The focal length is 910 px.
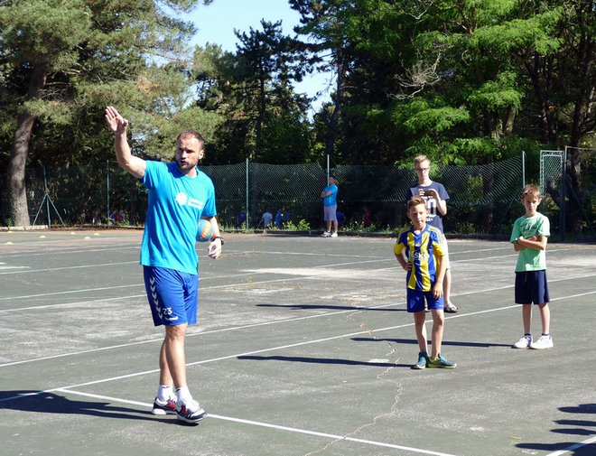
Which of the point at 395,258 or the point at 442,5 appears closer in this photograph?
the point at 395,258

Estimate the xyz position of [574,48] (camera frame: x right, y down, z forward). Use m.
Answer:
(10.11, -6.56, 33.28)

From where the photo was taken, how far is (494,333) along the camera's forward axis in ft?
32.6

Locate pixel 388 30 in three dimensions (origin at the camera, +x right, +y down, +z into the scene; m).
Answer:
(3.34, -7.28, 33.53)

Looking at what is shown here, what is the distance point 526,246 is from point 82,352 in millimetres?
4599

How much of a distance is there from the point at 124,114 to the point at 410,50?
12138 millimetres

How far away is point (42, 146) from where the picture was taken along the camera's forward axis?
143 feet

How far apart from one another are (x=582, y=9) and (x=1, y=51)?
75.0 feet

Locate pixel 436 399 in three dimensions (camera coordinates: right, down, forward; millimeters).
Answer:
(1035, 1281, 6805)

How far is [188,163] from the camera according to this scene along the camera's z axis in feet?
21.4

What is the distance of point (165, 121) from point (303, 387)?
3393 centimetres

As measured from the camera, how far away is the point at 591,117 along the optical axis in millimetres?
35656

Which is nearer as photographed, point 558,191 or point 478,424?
point 478,424

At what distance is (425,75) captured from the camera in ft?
103

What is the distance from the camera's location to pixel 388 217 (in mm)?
32406

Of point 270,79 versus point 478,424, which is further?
point 270,79

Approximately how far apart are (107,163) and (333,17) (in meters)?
11.9

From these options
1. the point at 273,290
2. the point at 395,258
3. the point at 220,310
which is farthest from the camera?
the point at 395,258

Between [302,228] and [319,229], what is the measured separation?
0.81 metres

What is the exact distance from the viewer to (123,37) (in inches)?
1539

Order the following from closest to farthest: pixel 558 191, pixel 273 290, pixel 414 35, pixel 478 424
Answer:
pixel 478 424 < pixel 273 290 < pixel 558 191 < pixel 414 35

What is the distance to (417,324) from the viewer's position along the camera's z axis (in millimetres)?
8172

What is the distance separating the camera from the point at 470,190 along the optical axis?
97.1 feet
